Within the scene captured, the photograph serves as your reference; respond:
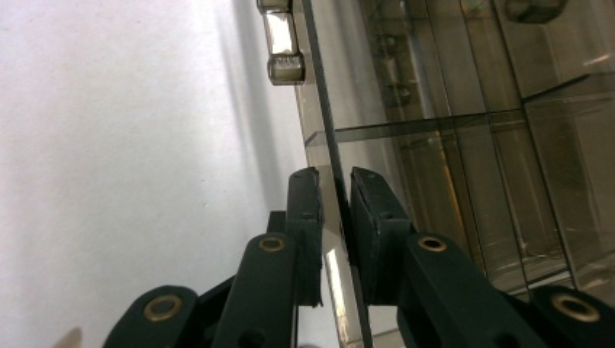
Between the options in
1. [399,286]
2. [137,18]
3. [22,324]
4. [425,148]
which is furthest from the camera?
[425,148]

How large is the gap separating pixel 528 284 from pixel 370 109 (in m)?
0.13

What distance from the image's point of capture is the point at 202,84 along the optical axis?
0.465 ft

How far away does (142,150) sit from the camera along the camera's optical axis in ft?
0.43

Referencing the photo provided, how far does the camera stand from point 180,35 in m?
0.14

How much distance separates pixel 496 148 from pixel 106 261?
0.659 feet

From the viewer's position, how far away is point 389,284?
0.251 ft

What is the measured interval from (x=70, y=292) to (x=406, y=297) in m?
0.12

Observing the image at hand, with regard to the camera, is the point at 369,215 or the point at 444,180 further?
the point at 444,180

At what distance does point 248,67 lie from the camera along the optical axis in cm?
14.9

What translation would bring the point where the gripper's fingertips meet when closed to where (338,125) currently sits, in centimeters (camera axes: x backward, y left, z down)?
(-4.3, -0.7, -3.0)

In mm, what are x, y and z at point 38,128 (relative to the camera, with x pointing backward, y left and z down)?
(-121, 104, -18)

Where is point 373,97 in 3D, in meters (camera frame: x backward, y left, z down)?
(-0.166, -0.035, -0.040)

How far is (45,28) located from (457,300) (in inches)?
6.75

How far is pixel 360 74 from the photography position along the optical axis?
16.6 centimetres

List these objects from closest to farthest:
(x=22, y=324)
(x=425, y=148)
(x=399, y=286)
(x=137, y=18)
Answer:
(x=399, y=286)
(x=22, y=324)
(x=137, y=18)
(x=425, y=148)

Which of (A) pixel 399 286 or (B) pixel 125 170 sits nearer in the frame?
(A) pixel 399 286

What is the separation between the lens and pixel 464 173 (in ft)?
0.57

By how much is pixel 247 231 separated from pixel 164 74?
78 millimetres

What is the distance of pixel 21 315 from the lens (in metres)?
0.11

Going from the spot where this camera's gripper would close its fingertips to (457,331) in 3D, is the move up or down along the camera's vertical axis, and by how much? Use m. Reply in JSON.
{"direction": "down", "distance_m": 0.018}

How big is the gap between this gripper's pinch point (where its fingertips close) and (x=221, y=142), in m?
0.06

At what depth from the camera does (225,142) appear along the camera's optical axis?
141 millimetres

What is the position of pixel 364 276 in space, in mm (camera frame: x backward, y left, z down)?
(-81, -15, 27)

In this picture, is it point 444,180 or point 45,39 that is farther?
point 444,180

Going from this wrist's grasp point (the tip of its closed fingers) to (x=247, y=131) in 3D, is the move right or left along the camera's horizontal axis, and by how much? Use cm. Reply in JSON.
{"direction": "left", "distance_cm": 3.6}

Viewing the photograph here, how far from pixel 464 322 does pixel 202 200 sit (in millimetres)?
111
